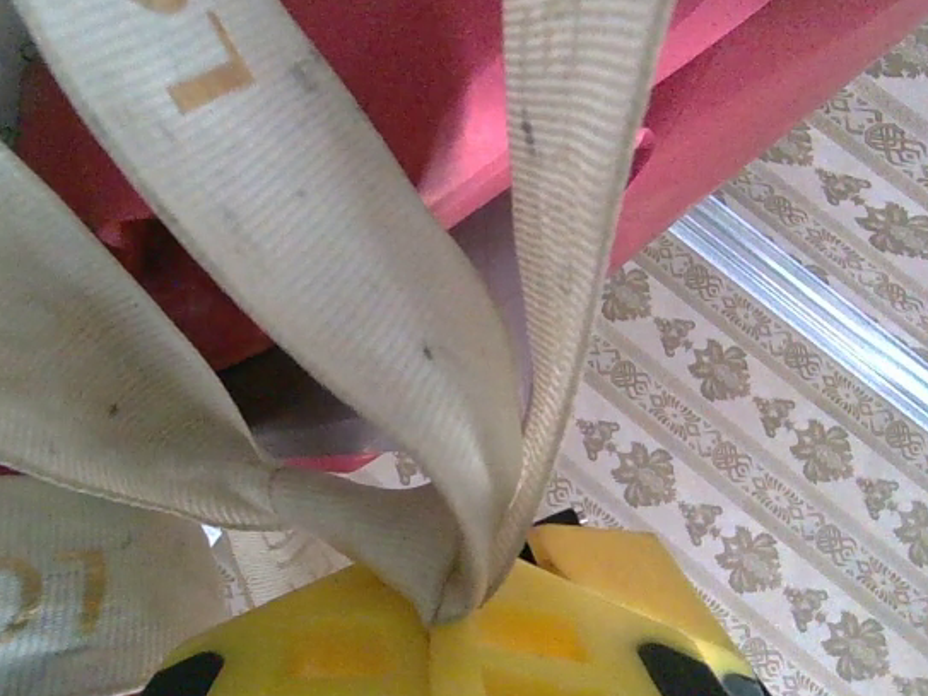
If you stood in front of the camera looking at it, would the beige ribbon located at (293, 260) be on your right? yes
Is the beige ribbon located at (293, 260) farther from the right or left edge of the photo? right
